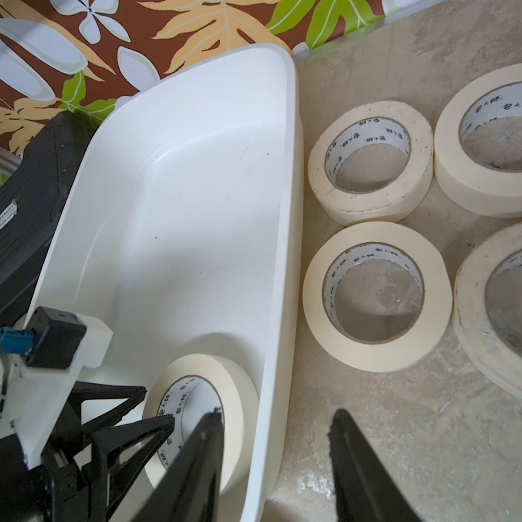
| axial distance tip to the tape roll at (x=380, y=122) | 25.9 cm. |
| the tape roll at (x=380, y=122) left/right of gripper | Right. |
| fingers-to-tape roll at (x=380, y=122) vertical offset, gripper frame | Up by 7.2 cm. |
